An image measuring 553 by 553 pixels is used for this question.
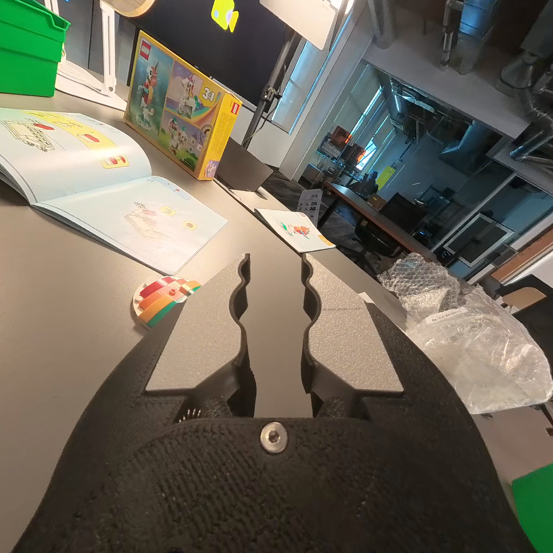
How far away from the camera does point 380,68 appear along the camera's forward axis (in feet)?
13.44

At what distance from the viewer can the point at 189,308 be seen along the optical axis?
0.301ft

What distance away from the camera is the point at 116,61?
1.99 metres

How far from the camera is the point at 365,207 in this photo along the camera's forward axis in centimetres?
230.7

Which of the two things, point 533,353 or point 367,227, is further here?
point 367,227

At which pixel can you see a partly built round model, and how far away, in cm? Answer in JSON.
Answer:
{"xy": [163, 297], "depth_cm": 17.9}

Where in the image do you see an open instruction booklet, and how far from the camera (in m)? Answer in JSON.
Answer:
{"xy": [119, 197], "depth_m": 0.252}

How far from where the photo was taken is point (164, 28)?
1.19 meters

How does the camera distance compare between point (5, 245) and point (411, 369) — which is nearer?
point (411, 369)

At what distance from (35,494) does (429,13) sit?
18.694 ft

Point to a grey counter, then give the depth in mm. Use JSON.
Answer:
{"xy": [60, 344], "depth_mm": 132}

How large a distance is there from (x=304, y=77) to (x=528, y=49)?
303.0 cm

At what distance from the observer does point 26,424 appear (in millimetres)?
104

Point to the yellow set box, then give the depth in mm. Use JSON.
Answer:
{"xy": [176, 110], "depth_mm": 385}

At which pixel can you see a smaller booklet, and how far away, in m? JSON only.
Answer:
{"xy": [296, 230], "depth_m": 0.480}

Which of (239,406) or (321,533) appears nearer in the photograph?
(321,533)

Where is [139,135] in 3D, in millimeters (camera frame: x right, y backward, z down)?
(-253, -429, -260)

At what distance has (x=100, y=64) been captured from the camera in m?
2.10

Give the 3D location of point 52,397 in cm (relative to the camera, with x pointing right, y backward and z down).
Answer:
(-11.0, -11.4, 6.0)

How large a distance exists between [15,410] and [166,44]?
1841 mm

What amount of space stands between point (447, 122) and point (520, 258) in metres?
3.06

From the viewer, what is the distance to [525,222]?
4650mm
